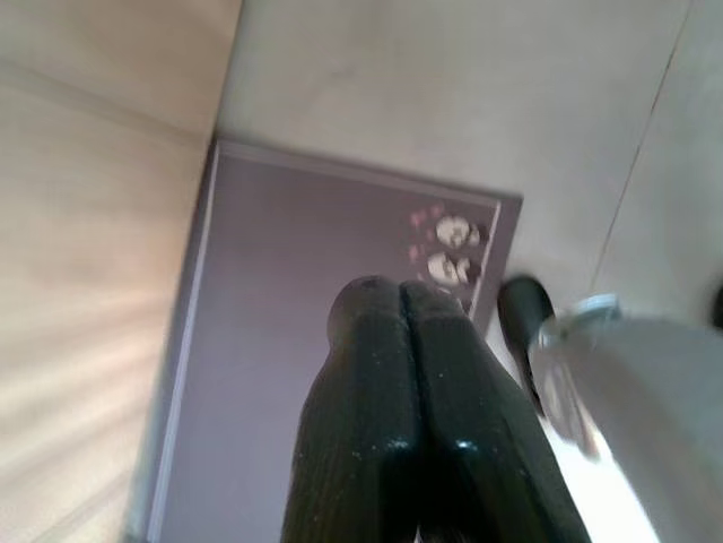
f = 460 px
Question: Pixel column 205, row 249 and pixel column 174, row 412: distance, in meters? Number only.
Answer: 0.261

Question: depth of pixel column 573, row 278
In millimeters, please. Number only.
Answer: 591

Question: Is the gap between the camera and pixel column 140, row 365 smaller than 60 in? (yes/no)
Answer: yes

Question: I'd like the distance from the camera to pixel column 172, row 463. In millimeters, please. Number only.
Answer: 718

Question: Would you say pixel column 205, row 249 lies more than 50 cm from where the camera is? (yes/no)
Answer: yes

